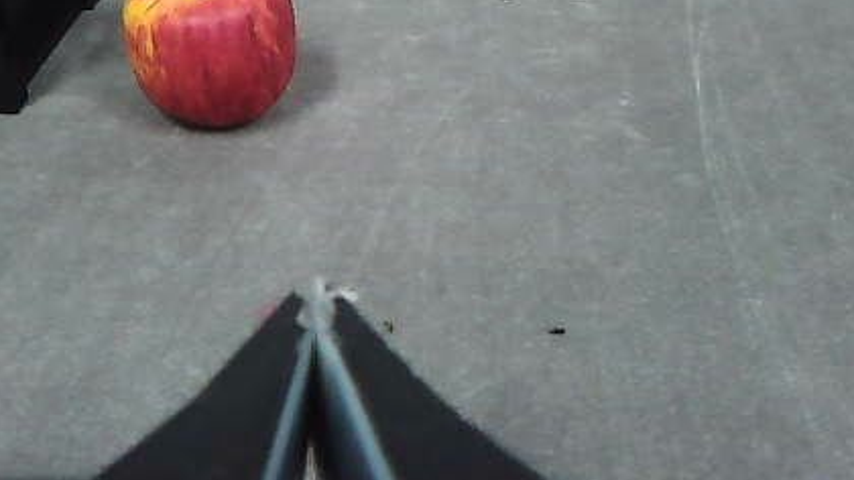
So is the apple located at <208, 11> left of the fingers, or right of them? That's left.
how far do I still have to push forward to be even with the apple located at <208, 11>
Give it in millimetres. Estimated 228 millimetres.
